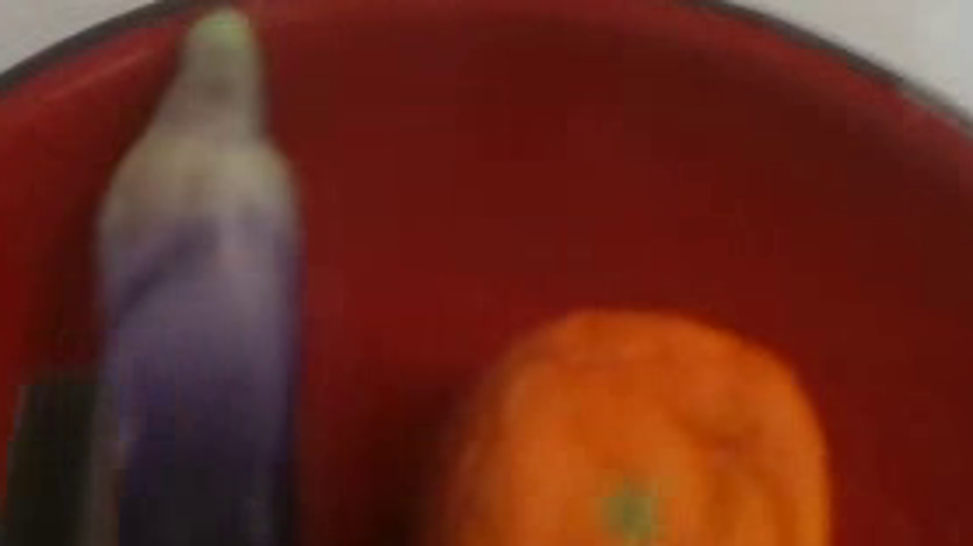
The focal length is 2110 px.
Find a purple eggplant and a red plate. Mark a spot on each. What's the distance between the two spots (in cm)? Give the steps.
Purple eggplant: pixel (201, 215), depth ≈ 30.1 cm
Red plate: pixel (519, 138), depth ≈ 33.0 cm
Difference in the image plane ≈ 5.1 cm
Depth difference = 33.0 - 30.1 = 2.9 cm
Straight-line distance = sqrt(difference in the image plane^2 + depth difference^2) = sqrt(5.1^2 + 2.9^2) = 5.9 cm
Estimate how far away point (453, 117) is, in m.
0.33
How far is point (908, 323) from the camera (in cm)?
31.9
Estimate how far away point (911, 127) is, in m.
0.31
